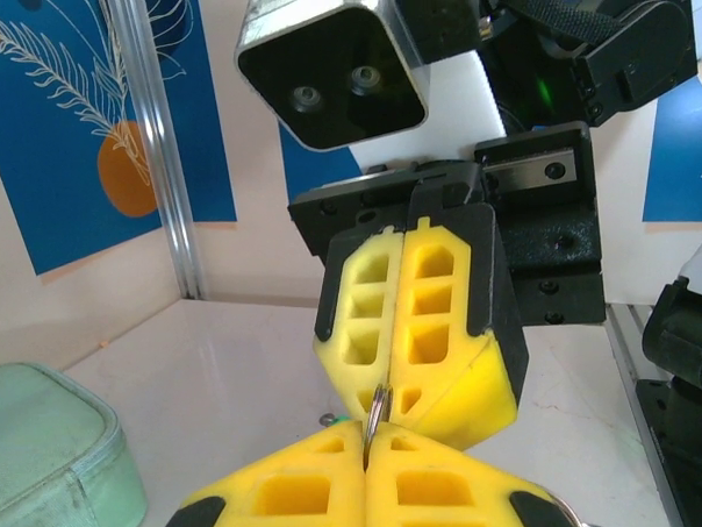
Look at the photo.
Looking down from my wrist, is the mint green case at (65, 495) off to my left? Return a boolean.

true

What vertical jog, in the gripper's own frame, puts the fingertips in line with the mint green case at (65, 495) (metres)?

down 0.201 m

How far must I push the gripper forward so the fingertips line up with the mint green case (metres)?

0.147 m

